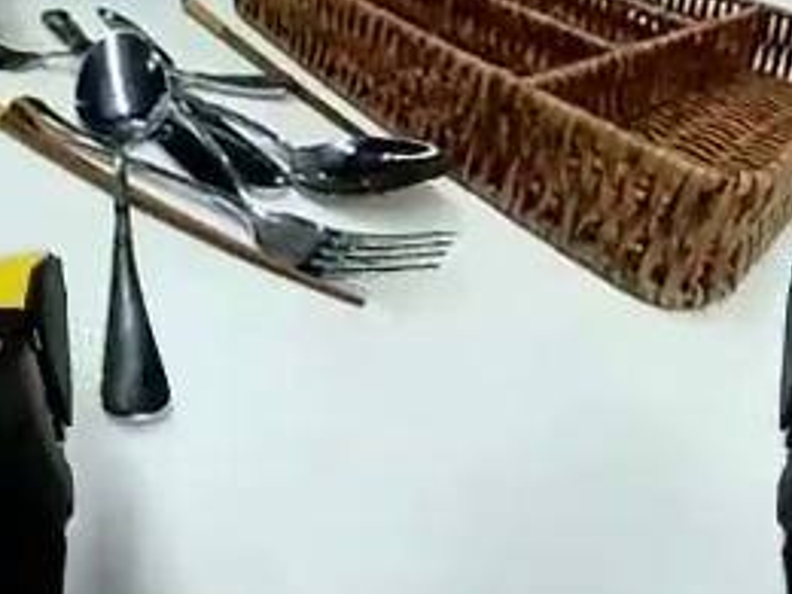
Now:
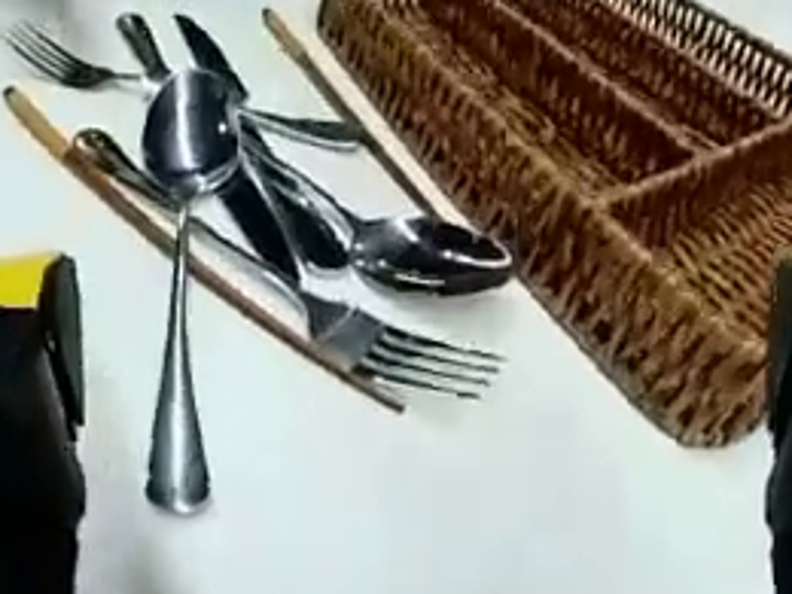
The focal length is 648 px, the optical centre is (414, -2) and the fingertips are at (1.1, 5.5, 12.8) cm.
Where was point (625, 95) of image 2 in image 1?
[539, 16]
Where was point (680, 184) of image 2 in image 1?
[605, 73]
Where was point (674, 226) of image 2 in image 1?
[607, 114]
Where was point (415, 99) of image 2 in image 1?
[336, 40]
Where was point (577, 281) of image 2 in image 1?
[518, 167]
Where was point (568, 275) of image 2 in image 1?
[508, 163]
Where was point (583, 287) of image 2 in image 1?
[525, 172]
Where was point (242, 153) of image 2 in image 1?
[173, 102]
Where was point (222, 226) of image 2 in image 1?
[159, 161]
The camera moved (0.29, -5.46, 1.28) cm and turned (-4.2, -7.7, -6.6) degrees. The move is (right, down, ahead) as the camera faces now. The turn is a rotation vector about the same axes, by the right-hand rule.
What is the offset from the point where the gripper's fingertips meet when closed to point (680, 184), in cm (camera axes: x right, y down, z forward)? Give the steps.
Same point in image 1: (605, 73)
Lens distortion: too large to triangulate
Depth by eye: about 25.2 cm
Right of the camera: about 11.4 cm
Down from the camera: about 7.9 cm
From the fingertips = (right, down, depth) - fingertips = (11.4, 7.9, 25.2) - (1.1, 5.5, 12.8) = (10.3, 2.4, 12.4) cm
Is that point where the fingertips would close? no
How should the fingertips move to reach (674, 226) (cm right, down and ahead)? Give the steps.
Same point in image 1: (607, 114)
Lens distortion: too large to triangulate
Depth by eye: about 26.7 cm
Right of the camera: about 11.9 cm
Down from the camera: about 10.5 cm
From the fingertips = (right, down, depth) - fingertips = (11.9, 10.5, 26.7) - (1.1, 5.5, 12.8) = (10.8, 5.0, 13.9) cm
Is that point where the fingertips would close? no
